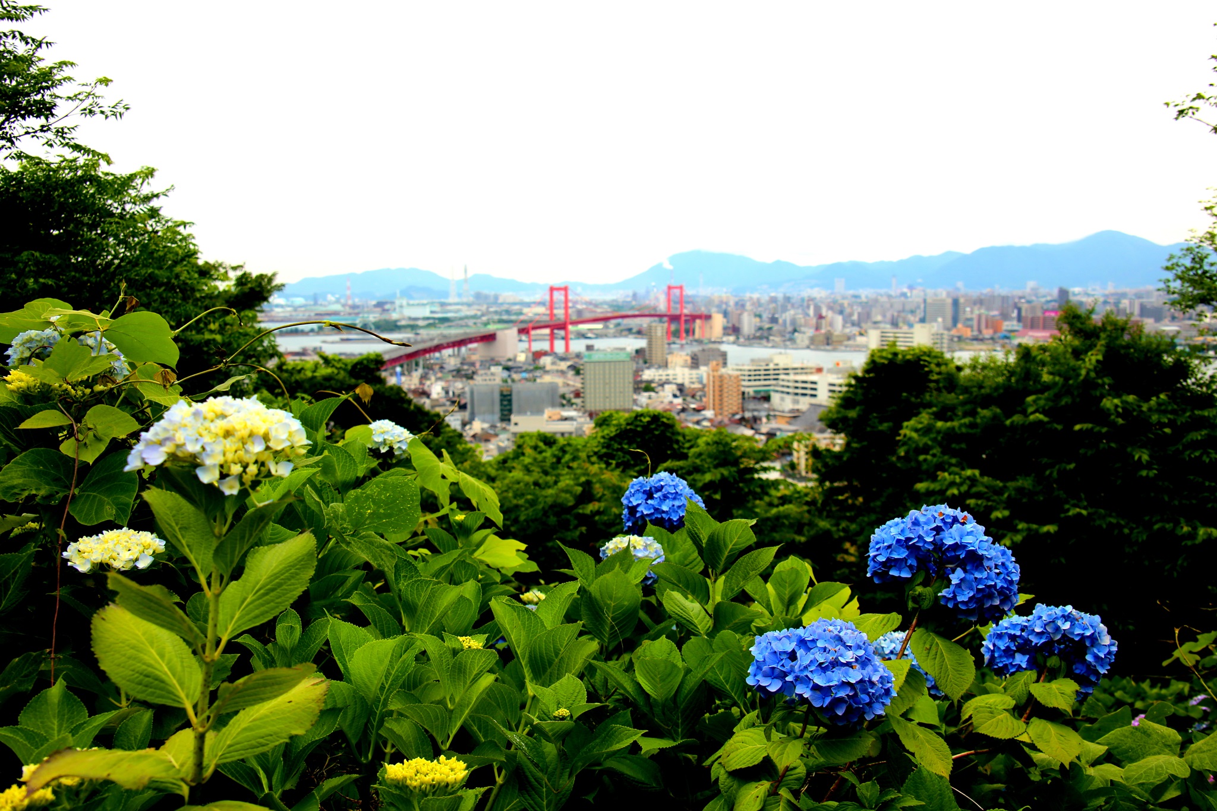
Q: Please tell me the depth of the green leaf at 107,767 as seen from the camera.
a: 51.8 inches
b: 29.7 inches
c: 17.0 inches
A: b
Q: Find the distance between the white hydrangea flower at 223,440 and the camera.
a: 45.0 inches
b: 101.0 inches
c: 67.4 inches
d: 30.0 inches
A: d
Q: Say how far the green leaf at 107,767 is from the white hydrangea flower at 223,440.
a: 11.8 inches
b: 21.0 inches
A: a
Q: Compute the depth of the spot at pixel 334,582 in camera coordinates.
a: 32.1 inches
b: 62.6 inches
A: a
